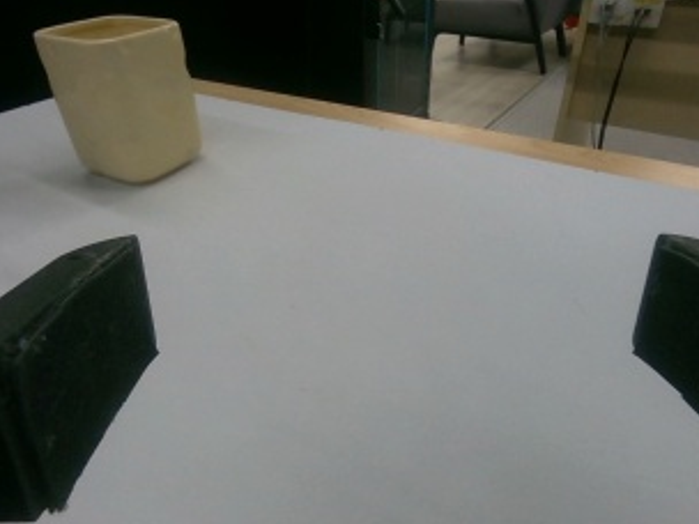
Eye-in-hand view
Input: I'd like the distance from the camera to the spot at pixel [178, 506]. (in centimeters) Digits only.
Output: 18.6
Input: Is the spot at pixel [654, 203] nearer to the point the photo was taken from than the spot at pixel [697, 58]?
Output: Yes
Input: From this vantage point, how far off is the spot at pixel [624, 37], in centimeters? Digits only.
Output: 132.7
Input: Between the spot at pixel [635, 145] and the spot at pixel [569, 267], which is nearer the lens?
Output: spot at pixel [569, 267]
Input: Where along the depth axis is the spot at pixel [693, 178], counting from the camera, in centimeters? Digits only.
Output: 42.4
